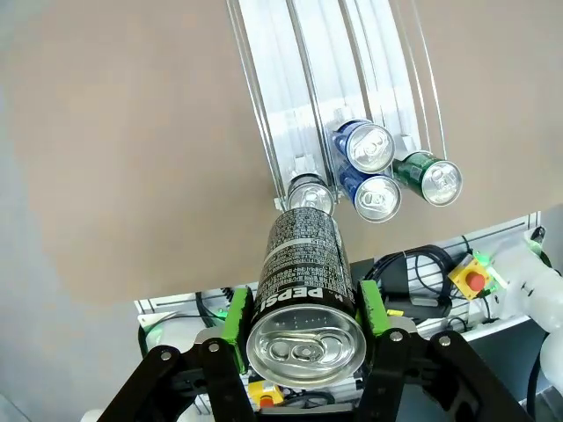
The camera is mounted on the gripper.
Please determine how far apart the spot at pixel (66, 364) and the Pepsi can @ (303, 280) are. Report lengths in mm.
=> 2571 mm
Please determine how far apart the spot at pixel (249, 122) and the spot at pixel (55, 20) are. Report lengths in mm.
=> 420 mm
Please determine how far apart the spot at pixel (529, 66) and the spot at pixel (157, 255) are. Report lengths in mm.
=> 736 mm
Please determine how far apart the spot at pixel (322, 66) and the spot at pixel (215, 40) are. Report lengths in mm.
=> 158 mm
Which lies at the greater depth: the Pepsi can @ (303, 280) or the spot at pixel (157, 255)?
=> The spot at pixel (157, 255)
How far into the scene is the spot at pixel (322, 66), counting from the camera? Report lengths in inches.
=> 16.2 in
